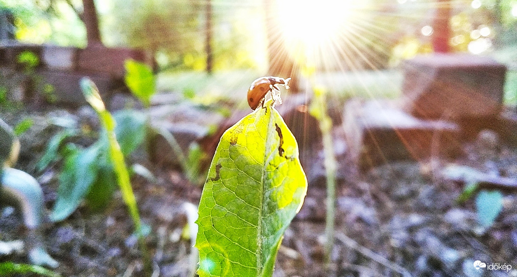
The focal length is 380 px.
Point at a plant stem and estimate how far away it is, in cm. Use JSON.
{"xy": [118, 164], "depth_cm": 12.4}
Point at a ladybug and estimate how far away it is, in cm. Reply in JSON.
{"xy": [265, 89], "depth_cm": 6.9}
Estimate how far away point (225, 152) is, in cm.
7.3
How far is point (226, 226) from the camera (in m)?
0.075
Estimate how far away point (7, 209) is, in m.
0.122
